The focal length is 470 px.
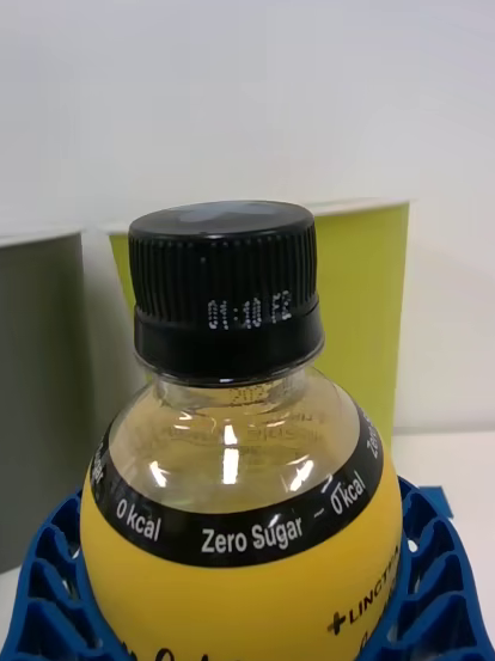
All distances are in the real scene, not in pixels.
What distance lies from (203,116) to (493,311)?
30.8cm

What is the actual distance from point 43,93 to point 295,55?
21.7 centimetres

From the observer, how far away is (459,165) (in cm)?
38.1

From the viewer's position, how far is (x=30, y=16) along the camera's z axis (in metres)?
0.374

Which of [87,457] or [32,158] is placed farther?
[32,158]

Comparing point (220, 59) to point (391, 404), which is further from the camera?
point (220, 59)

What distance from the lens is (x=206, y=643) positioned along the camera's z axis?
8.2cm

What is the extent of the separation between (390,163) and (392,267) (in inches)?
6.28

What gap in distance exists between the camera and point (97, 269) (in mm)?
442

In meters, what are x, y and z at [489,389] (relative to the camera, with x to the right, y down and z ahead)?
(0.230, 0.055, 0.446)

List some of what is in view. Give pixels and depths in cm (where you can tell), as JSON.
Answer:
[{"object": "glossy plastic yellow bottle", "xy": [242, 551], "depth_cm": 8.1}, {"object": "matt ribbed black cap", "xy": [225, 277]}]

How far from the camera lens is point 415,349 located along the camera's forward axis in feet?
1.444

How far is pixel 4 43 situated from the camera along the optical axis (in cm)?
38.2

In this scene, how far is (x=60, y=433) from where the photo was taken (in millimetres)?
347

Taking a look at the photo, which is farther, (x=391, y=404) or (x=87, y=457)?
(x=87, y=457)

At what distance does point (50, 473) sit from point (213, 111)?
12.36 inches

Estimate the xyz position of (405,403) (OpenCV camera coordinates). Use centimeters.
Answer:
(15.4, 7.1, 45.9)

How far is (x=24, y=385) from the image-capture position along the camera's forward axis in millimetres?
317
